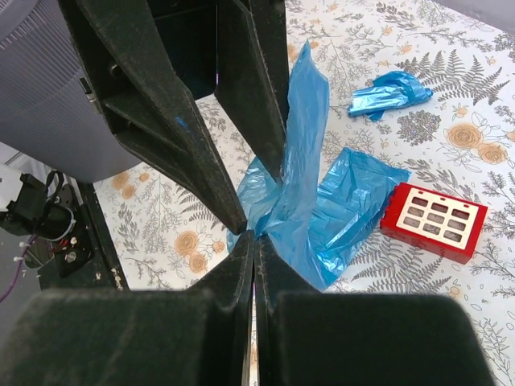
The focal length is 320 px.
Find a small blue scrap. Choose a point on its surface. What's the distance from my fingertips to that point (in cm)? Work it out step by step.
Where the fingertips would meet: pixel (254, 237), depth ≈ 14.9 cm
Small blue scrap: pixel (396, 90), depth ≈ 46.4 cm
Forward = object depth − fingertip depth = 46.4 − 14.9 = 31.5 cm
Right of the fingertips ≈ 20.6 cm
Down from the fingertips ≈ -17.6 cm
Straight-line distance = √(forward² + right² + down²) = √(31.5² + 20.6² + (-17.6)²) = 41.5 cm
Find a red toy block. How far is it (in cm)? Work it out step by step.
Pixel: (442, 224)
Edge pixels: (423, 249), (441, 194)
Span in pixels = √((441 − 423)² + (249 − 194)²) = 58 px
Real span ≈ 6.8 cm
Distance from the camera = focal length × real span ÷ span in pixels = 320 × 6.8 ÷ 58 = 37.5 cm
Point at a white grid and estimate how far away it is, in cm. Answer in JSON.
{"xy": [453, 205], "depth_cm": 36.1}
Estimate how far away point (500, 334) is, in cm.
32.3
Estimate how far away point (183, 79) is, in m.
0.154
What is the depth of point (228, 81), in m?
0.153
